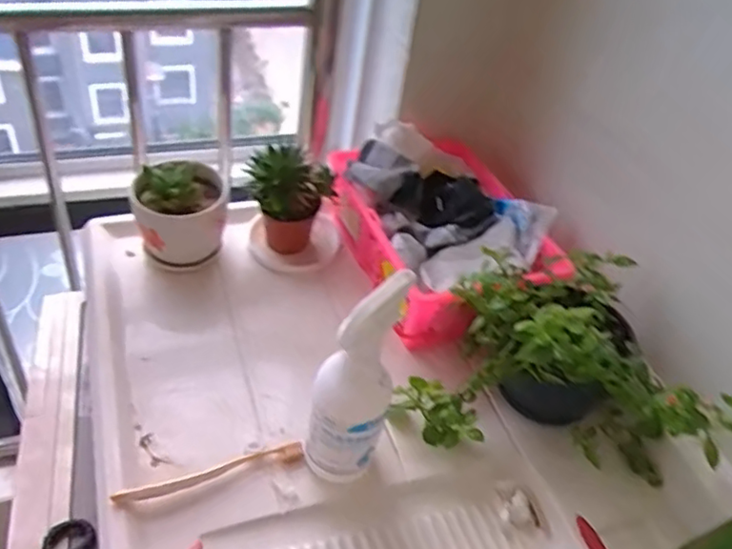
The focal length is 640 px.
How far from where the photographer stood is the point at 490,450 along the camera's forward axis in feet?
2.305

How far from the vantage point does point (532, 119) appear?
946 millimetres

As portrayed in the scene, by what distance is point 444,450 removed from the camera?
2.276 feet

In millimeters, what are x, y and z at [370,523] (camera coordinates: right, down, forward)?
(4, 243, 628)

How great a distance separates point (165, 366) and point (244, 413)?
0.461 metres

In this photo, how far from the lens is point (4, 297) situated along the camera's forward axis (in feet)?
3.553

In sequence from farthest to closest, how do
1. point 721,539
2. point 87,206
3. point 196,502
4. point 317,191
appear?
point 87,206
point 317,191
point 196,502
point 721,539

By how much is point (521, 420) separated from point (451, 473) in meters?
0.112

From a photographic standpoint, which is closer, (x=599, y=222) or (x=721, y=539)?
(x=721, y=539)

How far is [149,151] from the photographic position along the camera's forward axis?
0.990m

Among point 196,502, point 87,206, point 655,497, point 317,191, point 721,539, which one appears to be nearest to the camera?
point 721,539

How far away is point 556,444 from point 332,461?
261mm

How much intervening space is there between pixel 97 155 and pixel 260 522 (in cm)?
65.6

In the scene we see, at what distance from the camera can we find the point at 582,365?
0.633m

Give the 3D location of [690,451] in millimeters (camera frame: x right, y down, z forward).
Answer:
(317, 173, 649)

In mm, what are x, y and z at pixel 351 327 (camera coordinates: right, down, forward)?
(-12, 41, 501)

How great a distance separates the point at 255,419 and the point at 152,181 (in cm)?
32.3

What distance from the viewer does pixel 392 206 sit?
2.719ft

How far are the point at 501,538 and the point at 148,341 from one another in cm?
67.4

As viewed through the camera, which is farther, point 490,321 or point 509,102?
point 509,102

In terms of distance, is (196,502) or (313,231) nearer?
(196,502)

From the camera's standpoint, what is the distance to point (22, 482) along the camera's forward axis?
66.0cm

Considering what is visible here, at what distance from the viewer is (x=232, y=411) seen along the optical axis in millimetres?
691
